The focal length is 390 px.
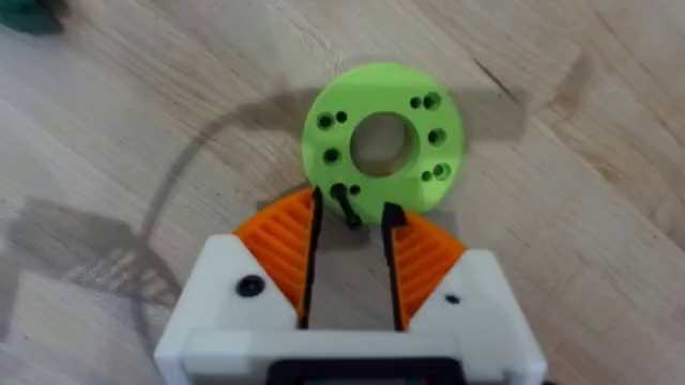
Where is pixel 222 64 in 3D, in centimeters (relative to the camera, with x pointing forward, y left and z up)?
(21.4, 6.8, 6.7)

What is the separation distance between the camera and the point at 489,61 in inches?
8.82

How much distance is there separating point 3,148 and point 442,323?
243 millimetres

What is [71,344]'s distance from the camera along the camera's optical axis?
23.2 cm

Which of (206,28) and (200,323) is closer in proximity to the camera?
(200,323)

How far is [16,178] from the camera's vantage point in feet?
0.705

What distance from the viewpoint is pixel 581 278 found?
0.819ft

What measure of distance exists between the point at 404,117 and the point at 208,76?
0.109 meters

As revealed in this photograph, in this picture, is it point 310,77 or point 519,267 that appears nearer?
point 310,77

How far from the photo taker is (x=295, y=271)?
13.5cm

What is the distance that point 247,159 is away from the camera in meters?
0.223

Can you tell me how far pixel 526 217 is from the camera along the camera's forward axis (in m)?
0.241

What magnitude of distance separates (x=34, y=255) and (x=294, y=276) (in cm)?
18.4

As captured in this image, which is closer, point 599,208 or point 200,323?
point 200,323

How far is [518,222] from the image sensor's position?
0.790 feet

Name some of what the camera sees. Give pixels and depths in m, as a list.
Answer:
- disc [385,140]: 0.225 m

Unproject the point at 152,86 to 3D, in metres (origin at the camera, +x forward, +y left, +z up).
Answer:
(0.213, 0.106, 0.055)

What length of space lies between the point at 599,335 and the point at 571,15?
0.203 metres
